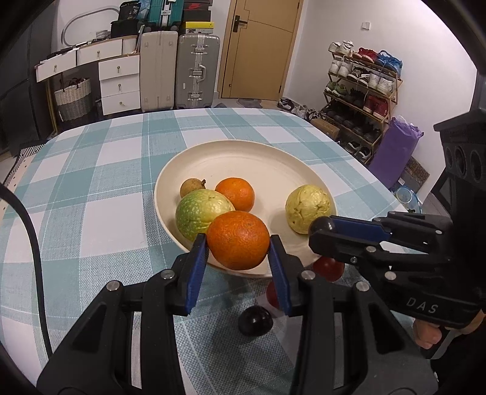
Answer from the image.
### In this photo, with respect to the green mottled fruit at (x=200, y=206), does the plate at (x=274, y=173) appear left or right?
right

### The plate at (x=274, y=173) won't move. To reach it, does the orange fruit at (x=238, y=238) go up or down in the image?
up

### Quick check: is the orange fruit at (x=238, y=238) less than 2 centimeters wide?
Nope

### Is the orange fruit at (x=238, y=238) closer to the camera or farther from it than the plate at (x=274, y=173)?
closer

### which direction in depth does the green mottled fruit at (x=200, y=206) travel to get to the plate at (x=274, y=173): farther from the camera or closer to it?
farther

